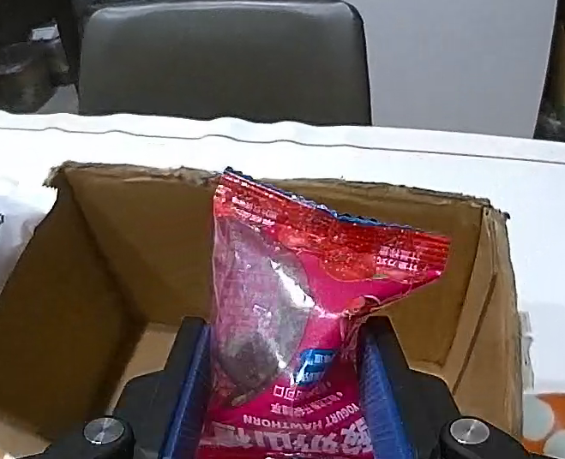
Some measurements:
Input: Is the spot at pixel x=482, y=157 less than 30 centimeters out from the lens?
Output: No.
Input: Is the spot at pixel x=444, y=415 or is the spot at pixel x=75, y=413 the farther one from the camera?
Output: spot at pixel x=75, y=413
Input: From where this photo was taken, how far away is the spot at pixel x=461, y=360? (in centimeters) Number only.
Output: 26.8
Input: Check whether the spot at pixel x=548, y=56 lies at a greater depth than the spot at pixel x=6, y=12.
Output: No.
